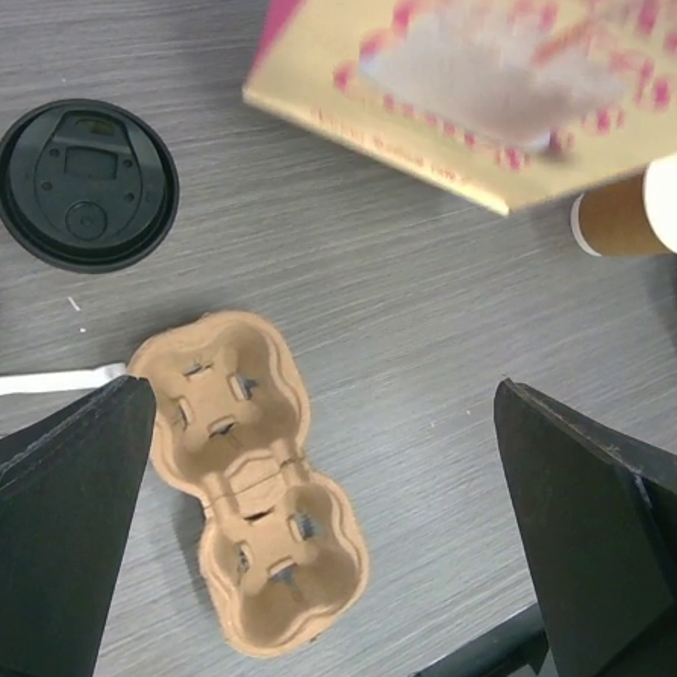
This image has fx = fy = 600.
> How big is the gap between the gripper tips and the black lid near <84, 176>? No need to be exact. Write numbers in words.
twenty centimetres
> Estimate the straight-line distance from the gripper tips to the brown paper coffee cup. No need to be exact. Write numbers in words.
forty-one centimetres
